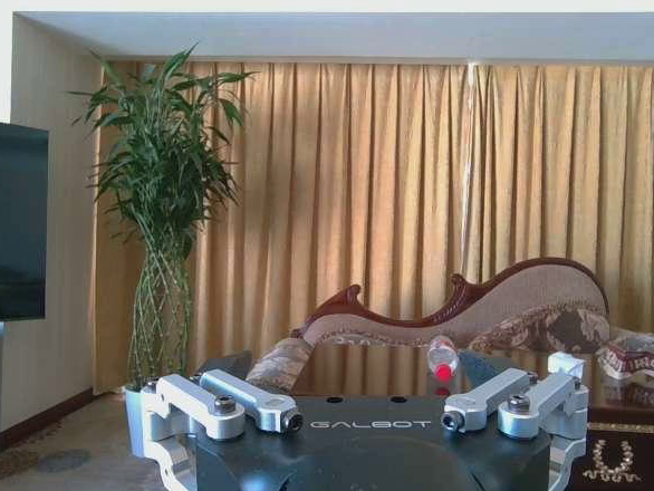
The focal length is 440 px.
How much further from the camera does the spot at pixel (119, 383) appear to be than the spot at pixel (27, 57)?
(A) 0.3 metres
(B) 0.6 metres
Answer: B
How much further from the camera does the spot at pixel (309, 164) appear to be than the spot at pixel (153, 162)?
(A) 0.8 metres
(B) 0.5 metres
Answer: A
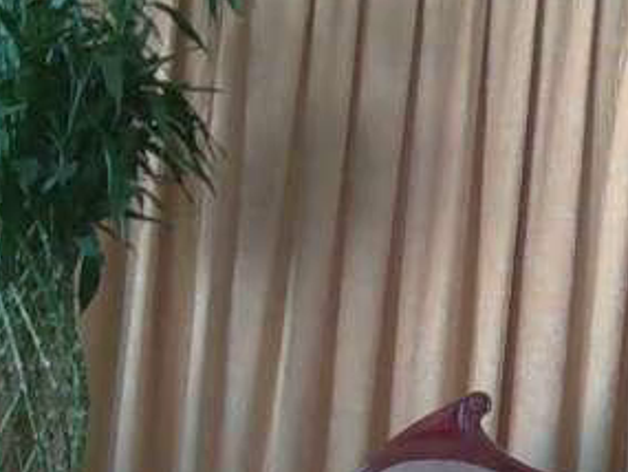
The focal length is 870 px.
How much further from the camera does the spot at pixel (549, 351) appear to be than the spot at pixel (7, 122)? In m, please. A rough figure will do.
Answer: 0.5 metres
